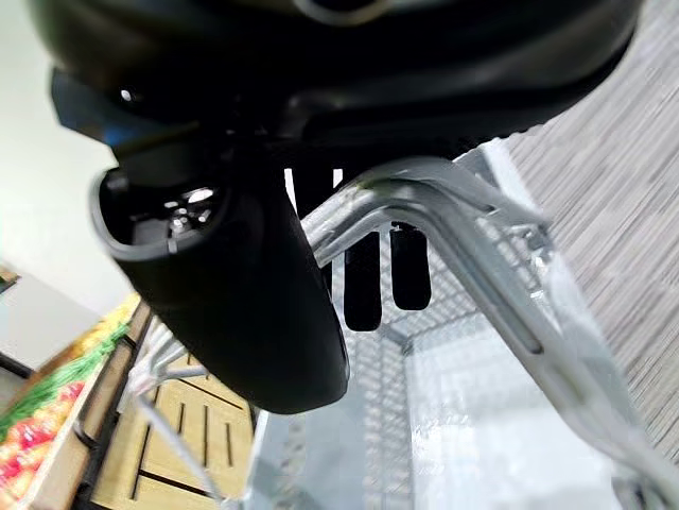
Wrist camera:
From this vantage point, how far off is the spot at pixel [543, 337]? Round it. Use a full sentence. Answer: The distance between the camera and the spot at pixel [543, 337] comes out to 9 centimeters.
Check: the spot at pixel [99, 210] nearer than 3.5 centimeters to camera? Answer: no
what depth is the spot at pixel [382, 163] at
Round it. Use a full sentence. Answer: Measured from the camera, the spot at pixel [382, 163] is 8 centimeters away.
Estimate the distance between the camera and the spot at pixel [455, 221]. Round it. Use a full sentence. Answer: Measured from the camera, the spot at pixel [455, 221] is 8 centimeters away.
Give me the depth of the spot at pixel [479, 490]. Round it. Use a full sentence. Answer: The camera is separated from the spot at pixel [479, 490] by 31 centimeters.
